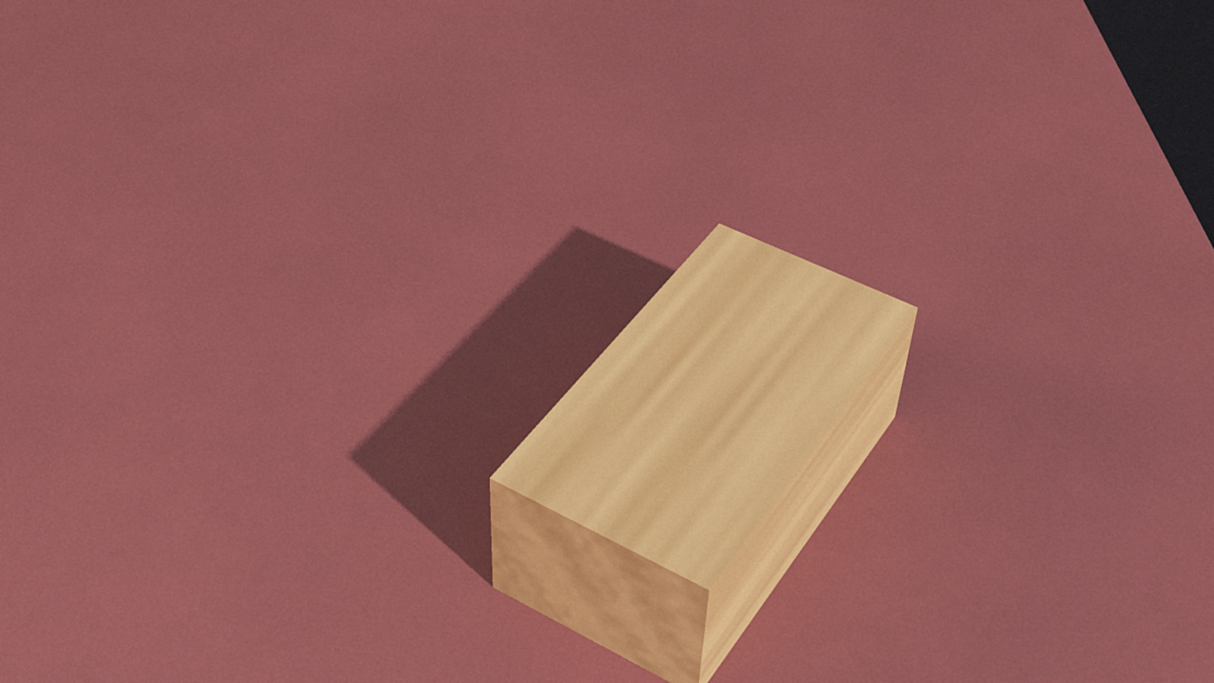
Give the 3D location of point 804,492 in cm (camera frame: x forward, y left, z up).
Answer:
(26.1, -2.9, -2.2)

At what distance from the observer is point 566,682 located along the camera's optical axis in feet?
0.838

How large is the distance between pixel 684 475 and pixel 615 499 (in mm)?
11

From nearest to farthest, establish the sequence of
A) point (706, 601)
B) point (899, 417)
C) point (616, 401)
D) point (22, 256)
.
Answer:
1. point (706, 601)
2. point (616, 401)
3. point (899, 417)
4. point (22, 256)

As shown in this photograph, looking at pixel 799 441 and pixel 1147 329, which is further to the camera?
pixel 1147 329

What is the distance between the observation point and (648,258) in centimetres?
32.0

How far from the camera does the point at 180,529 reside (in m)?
0.273

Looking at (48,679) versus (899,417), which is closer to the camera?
(48,679)

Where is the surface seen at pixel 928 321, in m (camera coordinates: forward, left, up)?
(0.310, -0.056, 0.003)

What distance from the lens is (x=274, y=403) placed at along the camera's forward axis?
29.2cm

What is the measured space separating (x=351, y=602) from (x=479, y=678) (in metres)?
0.024

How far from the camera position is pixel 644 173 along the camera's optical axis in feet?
1.105

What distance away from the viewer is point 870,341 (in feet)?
0.888

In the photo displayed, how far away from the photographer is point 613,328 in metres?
0.307

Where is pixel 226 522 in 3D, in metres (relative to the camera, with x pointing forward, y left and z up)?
(0.274, 0.059, -0.028)

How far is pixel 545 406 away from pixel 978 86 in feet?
0.408

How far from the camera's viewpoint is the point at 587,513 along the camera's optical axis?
24.5cm

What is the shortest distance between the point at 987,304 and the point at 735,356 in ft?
0.220

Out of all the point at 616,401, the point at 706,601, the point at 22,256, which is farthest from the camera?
the point at 22,256

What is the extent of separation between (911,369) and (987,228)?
0.135 ft

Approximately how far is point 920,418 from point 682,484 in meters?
0.061

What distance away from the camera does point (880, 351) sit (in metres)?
0.269
